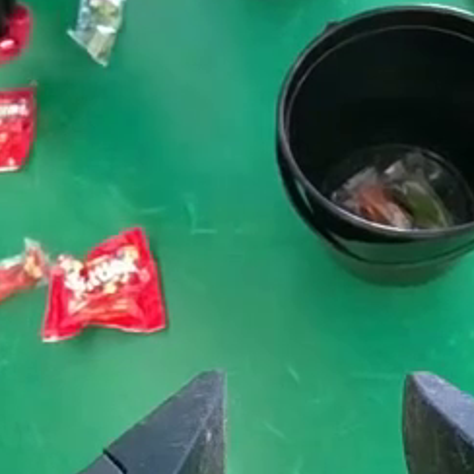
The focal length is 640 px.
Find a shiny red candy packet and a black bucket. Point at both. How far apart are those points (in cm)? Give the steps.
Shiny red candy packet: at (103, 286), depth ≈ 42.6 cm
Black bucket: at (414, 80), depth ≈ 40.0 cm
Difference in the image plane ≈ 24.1 cm
Depth difference = 42.6 - 40.0 = 2.6 cm
Straight-line distance = sqrt(difference in the image plane^2 + depth difference^2) = sqrt(24.1^2 + 2.6^2) = 24.2 cm
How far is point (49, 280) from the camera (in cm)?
44.6
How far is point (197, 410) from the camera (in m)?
0.088
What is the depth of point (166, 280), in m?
0.439
